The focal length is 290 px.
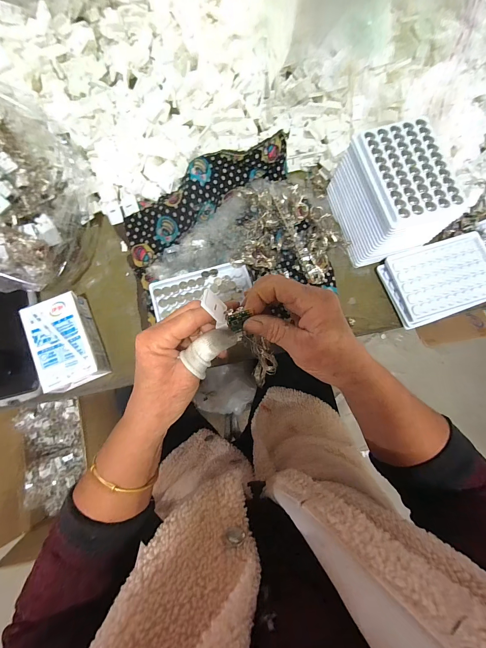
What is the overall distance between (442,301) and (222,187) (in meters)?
0.327

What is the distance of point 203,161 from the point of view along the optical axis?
0.379 m

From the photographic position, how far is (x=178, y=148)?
39.3cm

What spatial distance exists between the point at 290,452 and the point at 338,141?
0.450m

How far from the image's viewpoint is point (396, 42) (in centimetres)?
38.7

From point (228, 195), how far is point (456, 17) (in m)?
0.367

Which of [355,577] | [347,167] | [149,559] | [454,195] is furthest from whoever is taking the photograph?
[347,167]

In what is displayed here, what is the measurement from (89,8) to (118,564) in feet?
2.339

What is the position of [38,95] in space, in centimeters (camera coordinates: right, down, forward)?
(-28.9, -32.2, 40.8)

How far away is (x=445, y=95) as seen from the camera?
1.212 feet

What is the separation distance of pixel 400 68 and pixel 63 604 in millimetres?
680

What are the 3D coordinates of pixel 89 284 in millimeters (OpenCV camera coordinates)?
(-213, -55, 403)

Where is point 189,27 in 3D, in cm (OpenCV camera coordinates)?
(-7.9, -43.8, 42.8)

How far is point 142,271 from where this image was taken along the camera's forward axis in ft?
1.293

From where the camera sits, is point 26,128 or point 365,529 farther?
point 26,128

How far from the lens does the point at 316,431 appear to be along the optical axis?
48.8 cm

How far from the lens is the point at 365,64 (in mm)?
387

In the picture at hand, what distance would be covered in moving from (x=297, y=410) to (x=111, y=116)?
0.549 m

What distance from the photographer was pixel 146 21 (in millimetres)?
438

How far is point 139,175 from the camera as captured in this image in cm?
38.6

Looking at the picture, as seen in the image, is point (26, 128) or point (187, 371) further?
point (26, 128)

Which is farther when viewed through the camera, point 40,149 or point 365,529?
point 40,149

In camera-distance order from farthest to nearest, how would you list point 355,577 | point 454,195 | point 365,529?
point 454,195 → point 365,529 → point 355,577
